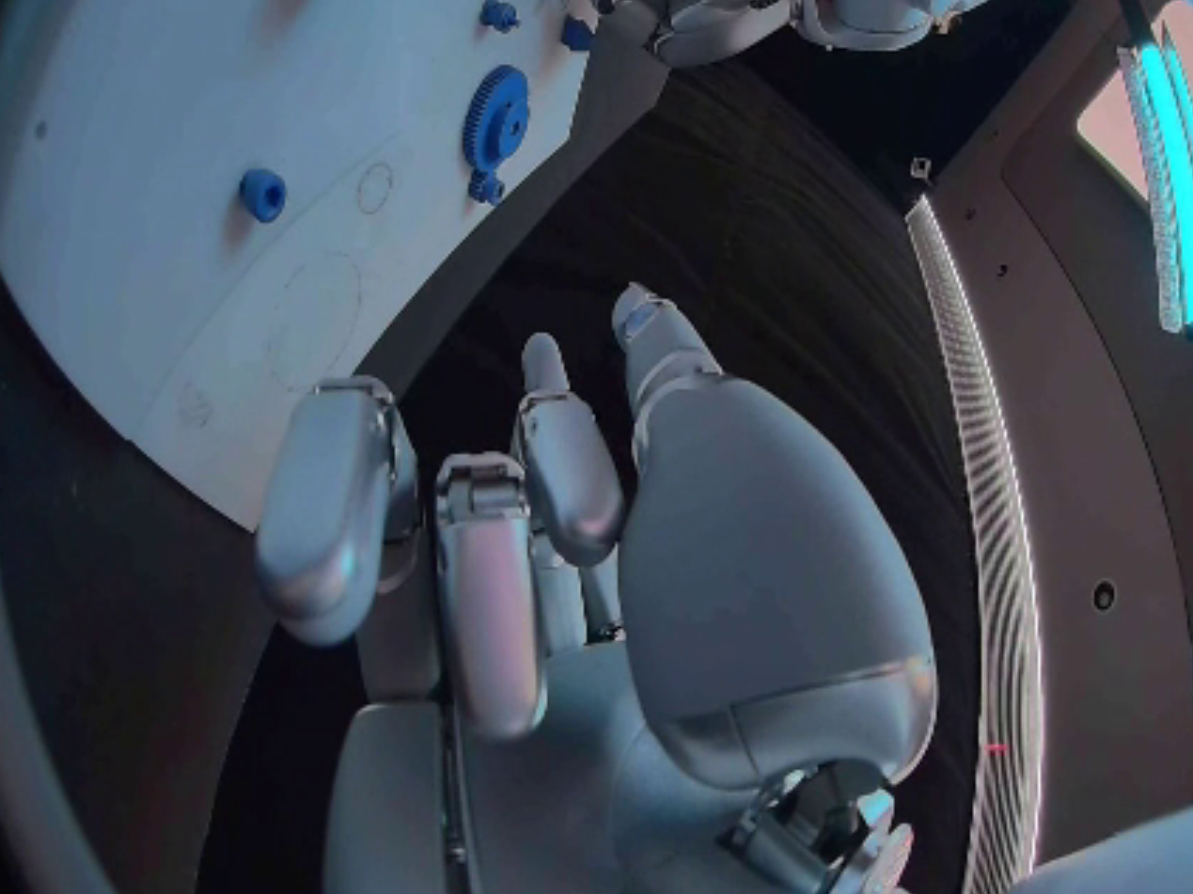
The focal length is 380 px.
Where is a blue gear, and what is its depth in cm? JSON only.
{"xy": [500, 114], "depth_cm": 19.9}
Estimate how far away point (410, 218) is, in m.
0.188
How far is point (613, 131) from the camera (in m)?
0.508
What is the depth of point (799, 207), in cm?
145.7
